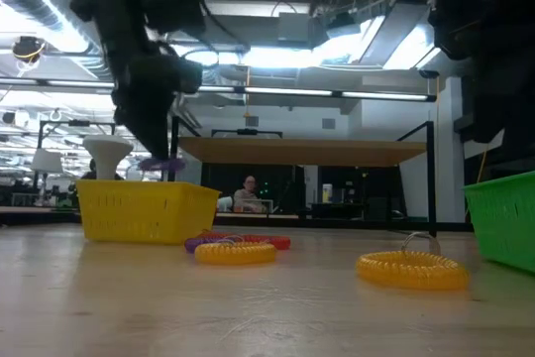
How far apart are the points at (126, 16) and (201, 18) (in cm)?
9.0
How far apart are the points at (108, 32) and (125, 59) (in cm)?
3.8
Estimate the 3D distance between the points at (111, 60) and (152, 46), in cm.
5.2
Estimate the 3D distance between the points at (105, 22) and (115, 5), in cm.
2.3
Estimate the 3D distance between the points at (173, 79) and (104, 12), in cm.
10.5
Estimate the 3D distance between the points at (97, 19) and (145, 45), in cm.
6.0
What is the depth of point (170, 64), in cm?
34.0
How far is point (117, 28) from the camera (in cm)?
38.3
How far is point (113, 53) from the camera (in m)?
0.38
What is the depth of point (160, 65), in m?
0.33
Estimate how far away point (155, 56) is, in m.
0.33
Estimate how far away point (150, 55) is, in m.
0.33
